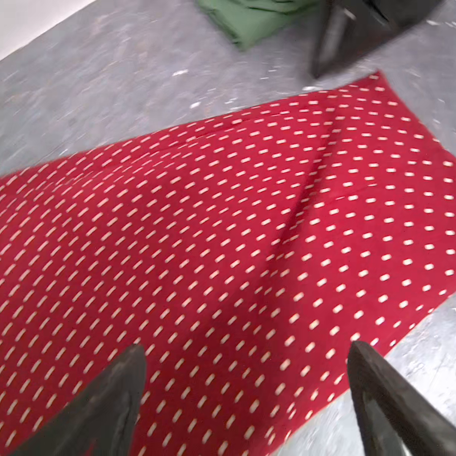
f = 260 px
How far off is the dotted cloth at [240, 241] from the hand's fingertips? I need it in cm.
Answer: 11.2
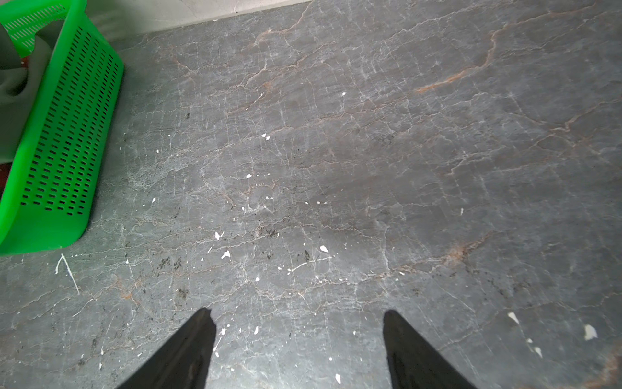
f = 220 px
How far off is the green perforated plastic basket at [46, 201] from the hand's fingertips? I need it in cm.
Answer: 33.5
